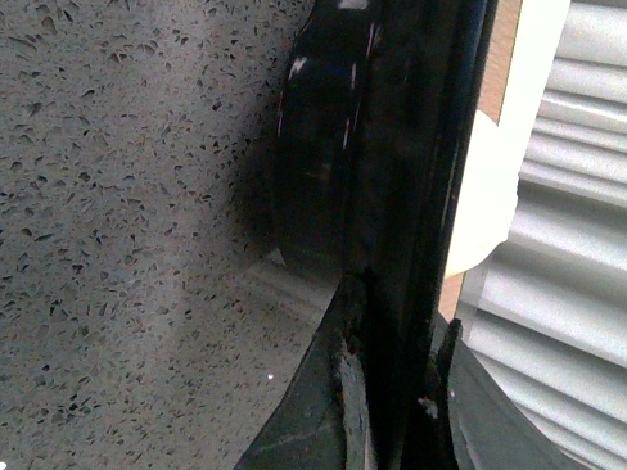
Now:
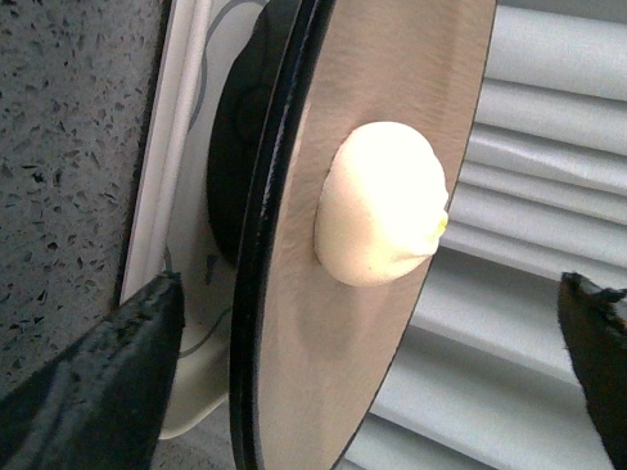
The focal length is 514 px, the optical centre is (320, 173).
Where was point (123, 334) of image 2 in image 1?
on the gripper
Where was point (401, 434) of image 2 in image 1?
[513, 329]
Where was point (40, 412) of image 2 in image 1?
on the gripper
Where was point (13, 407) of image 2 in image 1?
on the gripper
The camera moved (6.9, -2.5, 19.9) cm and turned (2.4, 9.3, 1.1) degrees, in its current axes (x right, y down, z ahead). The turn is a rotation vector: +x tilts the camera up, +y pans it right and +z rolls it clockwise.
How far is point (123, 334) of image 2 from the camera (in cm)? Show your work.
Match in image 1: it moves with the camera, so can't triangulate
Estimated depth ≈ 7.8 cm
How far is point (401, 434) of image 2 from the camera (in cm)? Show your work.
Match in image 1: (513, 329)
Lens distortion: small
With the camera's turn undone = (513, 329) rotated by (-2.4, -9.3, -1.1) degrees = (427, 342)
Shift in y = 342 − 434 = -92 px
Pixels from centre = 342 − 173 = 169 px
Depth = (focal length × move down − pixels from centre × move ahead) / shift = (514 × (-2.5) − 169 × 19.9) / (-92) = (-1285 − 3363.1) / (-92) = -4648.1 / (-92) = 50.5 cm
